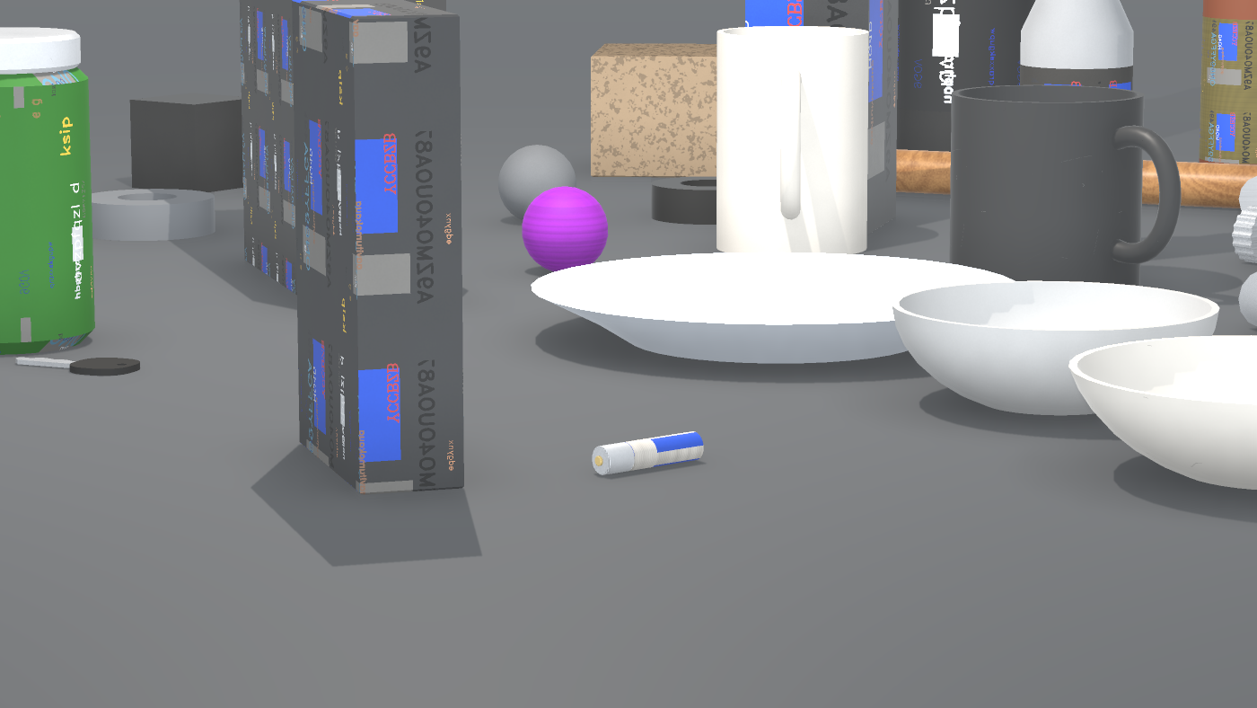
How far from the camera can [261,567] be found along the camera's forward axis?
1115mm

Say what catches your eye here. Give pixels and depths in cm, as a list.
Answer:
- bowl [1035,355]: 133.3 cm
- key [87,365]: 146.9 cm

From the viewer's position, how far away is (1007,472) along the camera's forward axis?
1.262 meters

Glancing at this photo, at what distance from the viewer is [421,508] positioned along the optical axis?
1201mm

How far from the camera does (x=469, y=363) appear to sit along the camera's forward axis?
4.888 ft

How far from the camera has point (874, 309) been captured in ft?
5.237

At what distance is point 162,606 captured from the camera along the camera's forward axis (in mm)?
1063

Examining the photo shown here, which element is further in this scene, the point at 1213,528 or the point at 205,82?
the point at 205,82

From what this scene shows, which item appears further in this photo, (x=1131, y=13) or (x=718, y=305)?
(x=1131, y=13)

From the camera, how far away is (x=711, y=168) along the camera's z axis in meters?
2.144

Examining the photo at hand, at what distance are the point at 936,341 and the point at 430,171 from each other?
0.792 ft

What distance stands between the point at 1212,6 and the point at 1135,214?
1.456ft

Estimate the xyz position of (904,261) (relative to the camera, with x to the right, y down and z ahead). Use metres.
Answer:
(0.127, -0.042, 1.627)

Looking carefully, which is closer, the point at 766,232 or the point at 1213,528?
the point at 1213,528

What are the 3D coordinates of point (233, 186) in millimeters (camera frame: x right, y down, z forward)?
(-234, -99, 2094)

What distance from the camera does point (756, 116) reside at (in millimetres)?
1794

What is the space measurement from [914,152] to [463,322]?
1.727 ft

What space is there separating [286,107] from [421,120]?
18.80 inches
